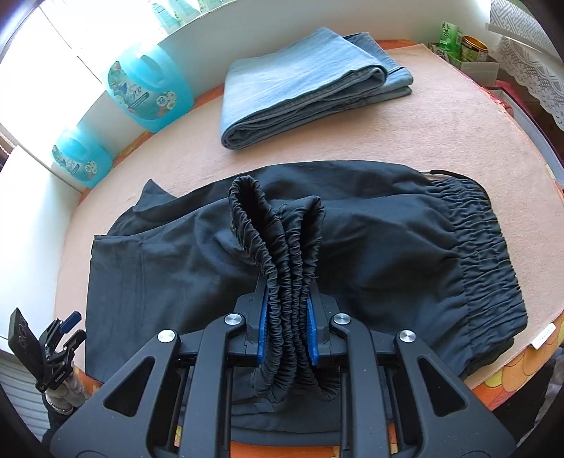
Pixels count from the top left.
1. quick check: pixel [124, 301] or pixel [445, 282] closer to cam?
Pixel [445, 282] is nearer.
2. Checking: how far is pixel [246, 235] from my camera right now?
I'd estimate 10.0 centimetres.
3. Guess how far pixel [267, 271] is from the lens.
It's about 9.7 centimetres away.
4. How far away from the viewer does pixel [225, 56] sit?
Close to 34.8 centimetres.
